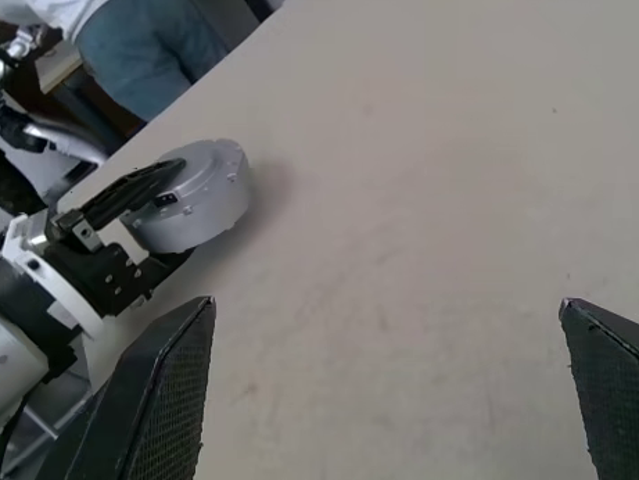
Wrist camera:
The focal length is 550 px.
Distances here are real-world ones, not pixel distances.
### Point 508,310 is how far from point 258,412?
11.5 centimeters

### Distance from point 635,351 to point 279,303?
21.3 centimeters

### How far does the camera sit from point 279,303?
28.1 centimeters

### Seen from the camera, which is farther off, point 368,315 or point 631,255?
point 368,315

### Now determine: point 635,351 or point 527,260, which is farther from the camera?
point 527,260

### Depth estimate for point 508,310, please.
19.7 centimeters

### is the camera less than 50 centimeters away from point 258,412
yes

